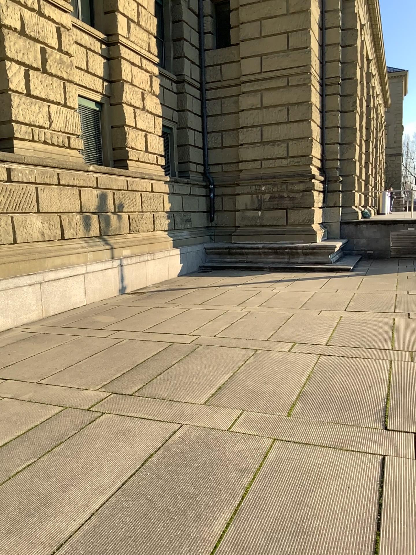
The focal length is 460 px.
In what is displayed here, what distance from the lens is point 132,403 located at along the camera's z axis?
4.03 metres

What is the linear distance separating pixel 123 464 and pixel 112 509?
18.8 inches

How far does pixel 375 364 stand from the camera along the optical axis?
4.66 meters

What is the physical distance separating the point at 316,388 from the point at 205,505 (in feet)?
6.29

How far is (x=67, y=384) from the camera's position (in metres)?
4.45

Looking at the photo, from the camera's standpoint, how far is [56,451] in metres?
3.25

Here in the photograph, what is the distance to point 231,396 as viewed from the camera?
13.5 ft

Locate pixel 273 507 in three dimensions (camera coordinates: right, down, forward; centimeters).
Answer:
(37, 131, 255)

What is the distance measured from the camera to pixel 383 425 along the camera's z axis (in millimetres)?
3422

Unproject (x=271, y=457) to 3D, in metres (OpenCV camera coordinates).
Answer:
(0.42, 1.24, 3.06)

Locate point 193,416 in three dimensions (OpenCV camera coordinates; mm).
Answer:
(-117, 1182, 3748)

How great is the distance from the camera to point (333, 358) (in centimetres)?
493

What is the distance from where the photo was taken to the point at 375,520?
2396 mm

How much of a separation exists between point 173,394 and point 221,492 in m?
1.57

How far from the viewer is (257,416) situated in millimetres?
3689
